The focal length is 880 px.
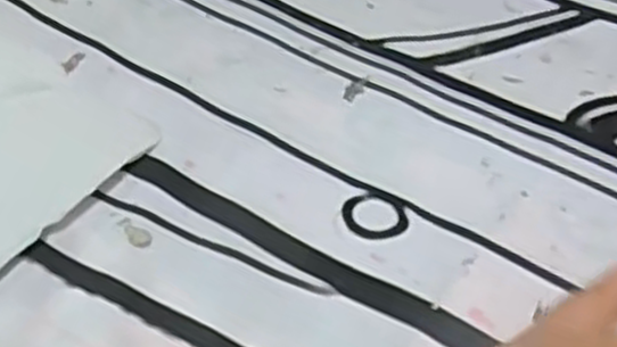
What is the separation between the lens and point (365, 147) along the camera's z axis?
0.45 meters

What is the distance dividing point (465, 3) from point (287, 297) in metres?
0.25

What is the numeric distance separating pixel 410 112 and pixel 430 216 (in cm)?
7.4

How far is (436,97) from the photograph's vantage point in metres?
0.48

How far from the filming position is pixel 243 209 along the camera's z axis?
0.42 m

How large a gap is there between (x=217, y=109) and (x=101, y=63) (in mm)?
72

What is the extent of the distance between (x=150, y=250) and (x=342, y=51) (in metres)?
0.18

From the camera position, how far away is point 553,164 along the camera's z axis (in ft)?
1.49

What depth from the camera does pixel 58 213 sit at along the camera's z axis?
0.39 m

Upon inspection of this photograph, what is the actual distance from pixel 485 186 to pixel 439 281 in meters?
0.07

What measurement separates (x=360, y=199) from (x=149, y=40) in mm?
159

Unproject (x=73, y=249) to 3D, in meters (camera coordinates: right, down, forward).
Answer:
(-0.104, 0.034, 0.382)

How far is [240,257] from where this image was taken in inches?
15.68

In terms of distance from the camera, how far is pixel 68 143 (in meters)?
0.42

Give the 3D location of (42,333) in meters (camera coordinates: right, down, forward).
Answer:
(-0.109, 0.066, 0.354)

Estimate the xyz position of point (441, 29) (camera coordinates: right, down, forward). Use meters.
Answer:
(0.077, -0.086, 0.527)

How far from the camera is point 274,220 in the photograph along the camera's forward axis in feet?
1.36

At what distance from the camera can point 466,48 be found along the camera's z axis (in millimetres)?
513
